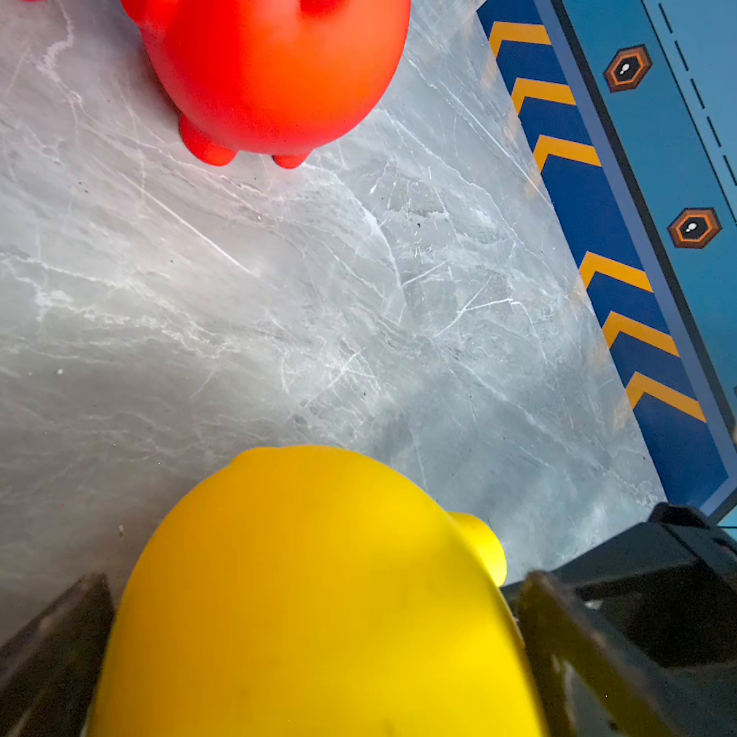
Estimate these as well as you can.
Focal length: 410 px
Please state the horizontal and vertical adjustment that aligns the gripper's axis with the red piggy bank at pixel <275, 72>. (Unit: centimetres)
left 1.5 centimetres / up 10.8 centimetres
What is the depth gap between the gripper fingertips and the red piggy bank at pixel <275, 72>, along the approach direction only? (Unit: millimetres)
approximately 110 millimetres
